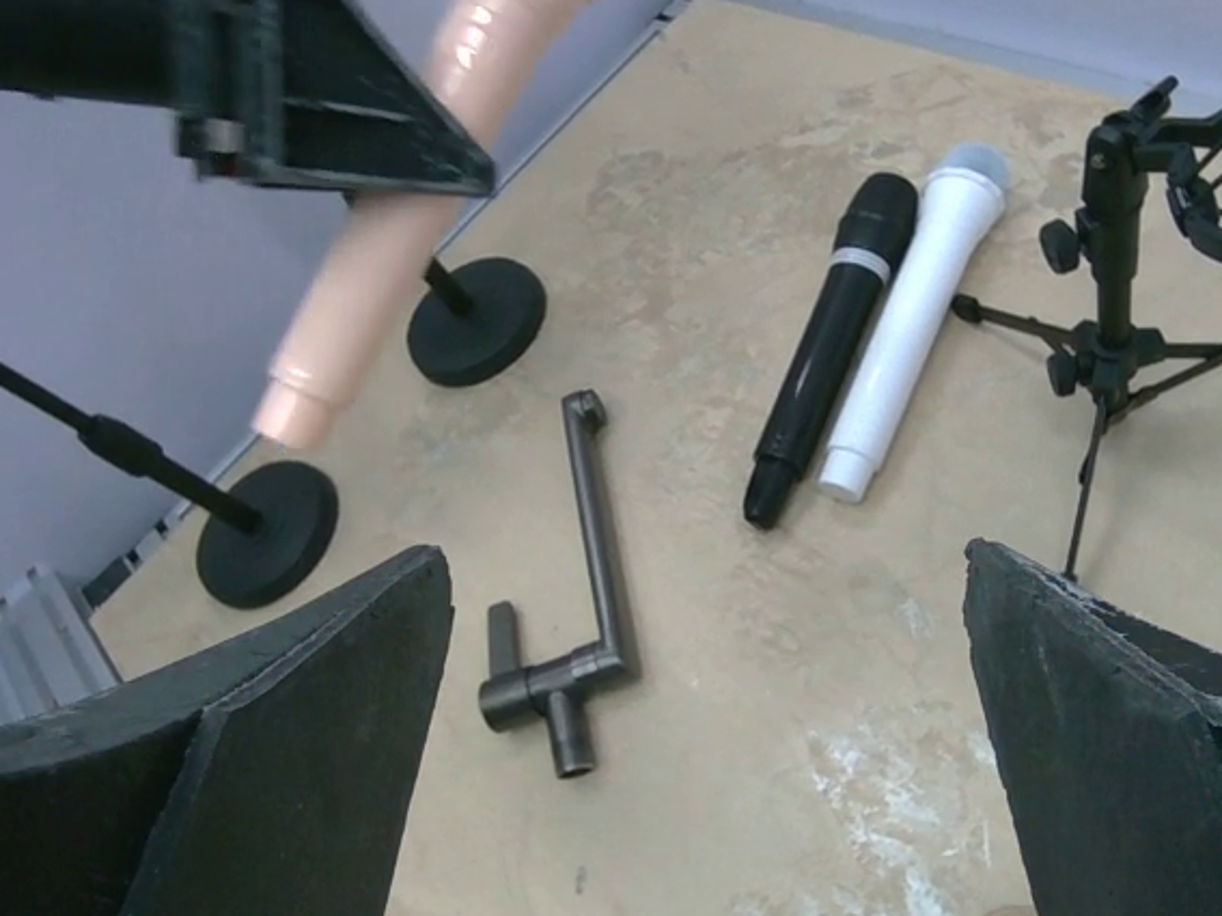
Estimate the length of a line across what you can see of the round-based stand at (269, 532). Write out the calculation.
Real size: about 10.8 cm
Endpoints: (220, 602), (315, 468)
Size in the image = sqrt((315 - 220)^2 + (602 - 468)^2) = 164 px
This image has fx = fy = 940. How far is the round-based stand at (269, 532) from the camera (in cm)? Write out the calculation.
Distance = focal length * real size / size in the image = 940 * 10.8 / 164 = 61.9 cm
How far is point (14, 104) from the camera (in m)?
0.576
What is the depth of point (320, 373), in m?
0.330
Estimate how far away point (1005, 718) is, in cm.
12.8
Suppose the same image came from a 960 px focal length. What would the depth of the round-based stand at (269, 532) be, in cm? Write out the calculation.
Distance = focal length * real size / size in the image = 960 * 10.8 / 164 = 63.2 cm
